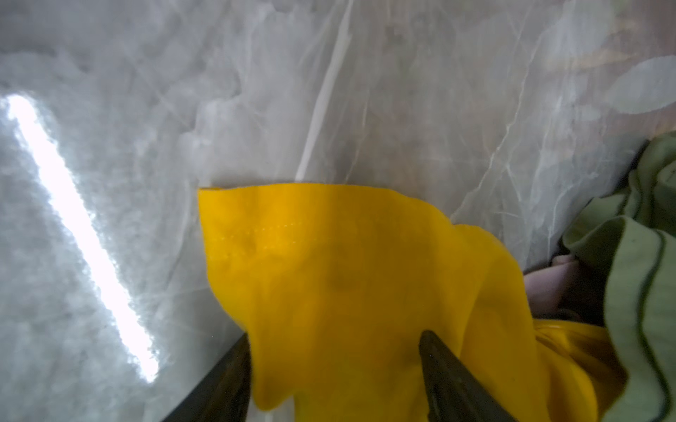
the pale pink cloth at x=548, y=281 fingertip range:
16.8 cm
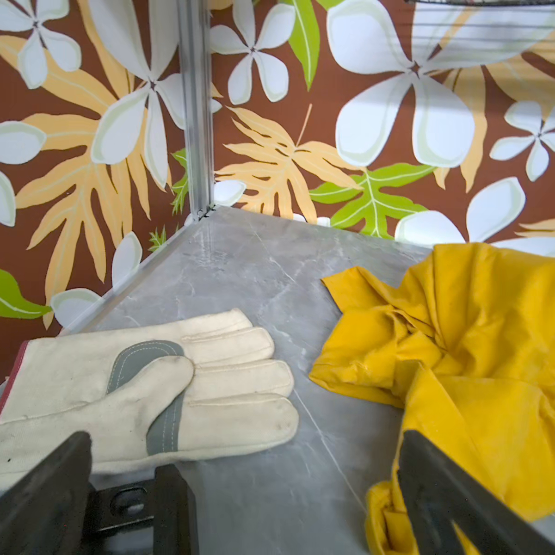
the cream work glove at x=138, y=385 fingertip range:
19.1 cm
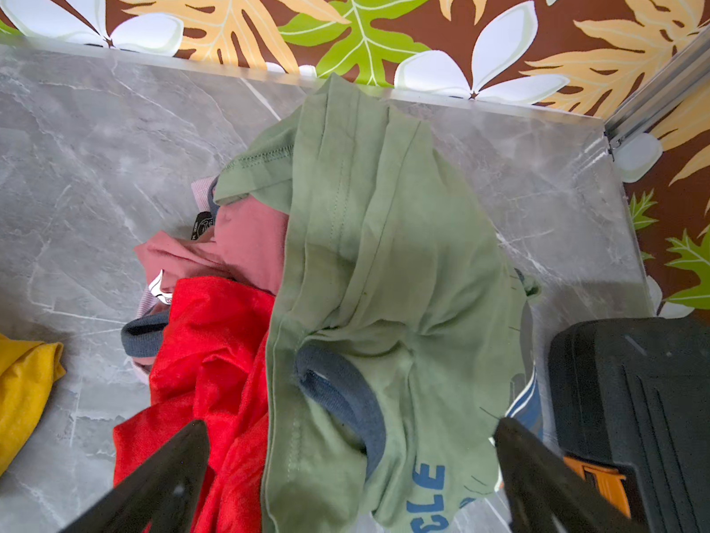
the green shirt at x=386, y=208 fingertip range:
11.9 cm
